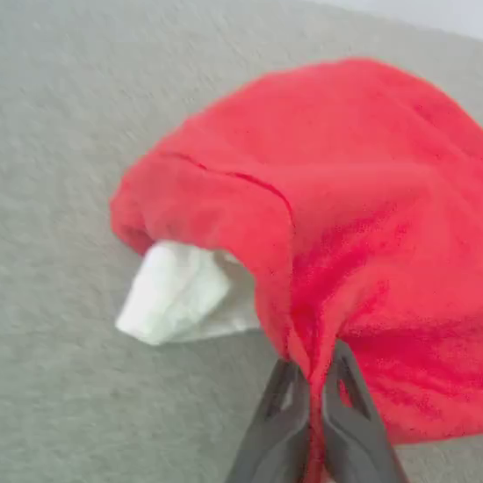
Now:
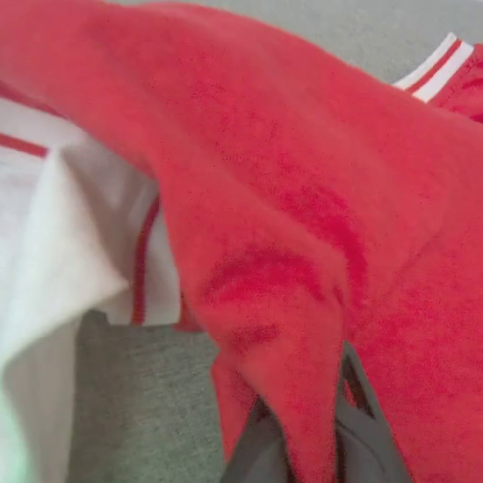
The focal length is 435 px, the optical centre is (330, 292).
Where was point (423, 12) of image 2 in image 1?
[399, 39]
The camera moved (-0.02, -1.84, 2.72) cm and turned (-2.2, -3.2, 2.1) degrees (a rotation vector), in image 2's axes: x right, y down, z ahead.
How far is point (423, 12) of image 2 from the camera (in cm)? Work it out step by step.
Match in image 1: (399, 39)
Lens distortion: too large to triangulate
Estimated depth ≈ 33.1 cm
